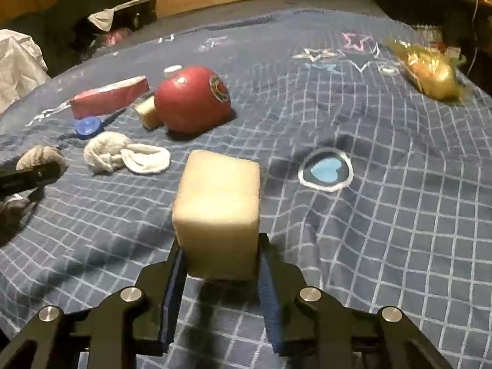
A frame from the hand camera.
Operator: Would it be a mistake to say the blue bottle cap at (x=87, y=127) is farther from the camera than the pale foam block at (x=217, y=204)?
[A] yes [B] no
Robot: B
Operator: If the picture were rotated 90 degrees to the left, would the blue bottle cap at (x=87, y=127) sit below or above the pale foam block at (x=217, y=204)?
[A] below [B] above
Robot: A
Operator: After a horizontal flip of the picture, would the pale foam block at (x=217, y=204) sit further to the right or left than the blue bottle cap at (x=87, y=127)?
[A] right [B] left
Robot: B
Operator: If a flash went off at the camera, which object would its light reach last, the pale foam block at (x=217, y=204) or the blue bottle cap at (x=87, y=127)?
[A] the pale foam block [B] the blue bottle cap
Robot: B
